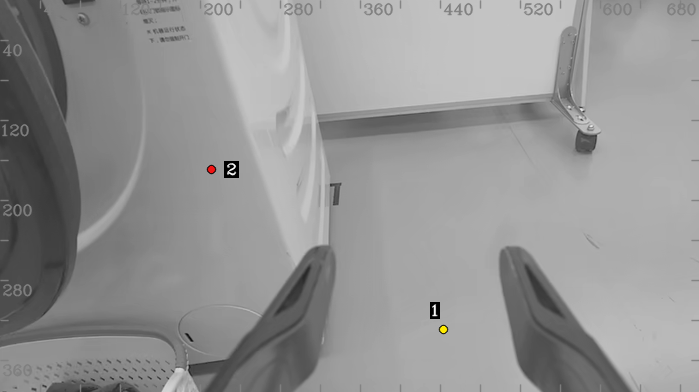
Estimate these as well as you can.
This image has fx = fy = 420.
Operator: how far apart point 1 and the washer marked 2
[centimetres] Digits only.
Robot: 38.2
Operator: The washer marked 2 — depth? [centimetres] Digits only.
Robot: 39.7
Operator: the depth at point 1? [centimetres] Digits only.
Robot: 57.9
